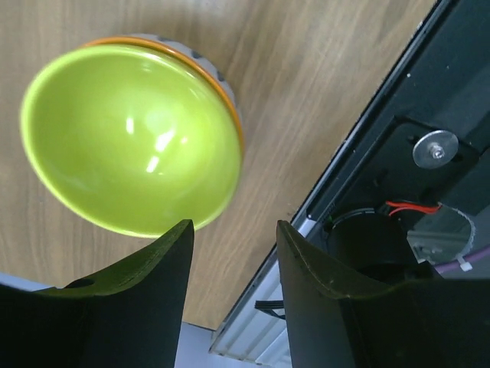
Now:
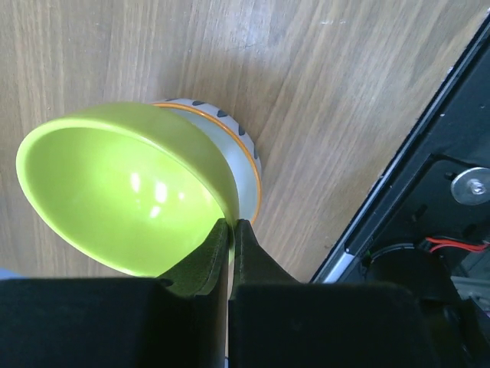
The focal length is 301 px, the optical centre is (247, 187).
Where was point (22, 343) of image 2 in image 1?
on the gripper
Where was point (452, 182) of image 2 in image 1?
[414, 146]
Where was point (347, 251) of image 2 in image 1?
[309, 217]
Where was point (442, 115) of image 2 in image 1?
[408, 75]
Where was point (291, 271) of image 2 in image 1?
[253, 239]
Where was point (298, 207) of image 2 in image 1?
[260, 174]
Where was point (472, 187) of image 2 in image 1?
[432, 151]
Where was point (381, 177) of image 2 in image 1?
[344, 141]
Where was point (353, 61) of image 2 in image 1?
[318, 11]
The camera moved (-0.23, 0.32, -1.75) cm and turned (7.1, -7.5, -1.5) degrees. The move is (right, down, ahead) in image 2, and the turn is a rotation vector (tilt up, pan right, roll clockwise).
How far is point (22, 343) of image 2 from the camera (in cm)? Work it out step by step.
Same point in image 1: it moves with the camera, so can't triangulate
Depth ~ 3.0 cm
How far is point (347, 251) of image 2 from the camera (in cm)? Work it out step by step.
Same point in image 1: (309, 217)
Lens distortion: small
Corrected for the turn = (309, 217) rotated by (-7.1, 7.5, 1.5) degrees = (352, 260)
Shift in y = 260 - 251 = 9 px, too small to triangulate
Depth ~ 26.8 cm
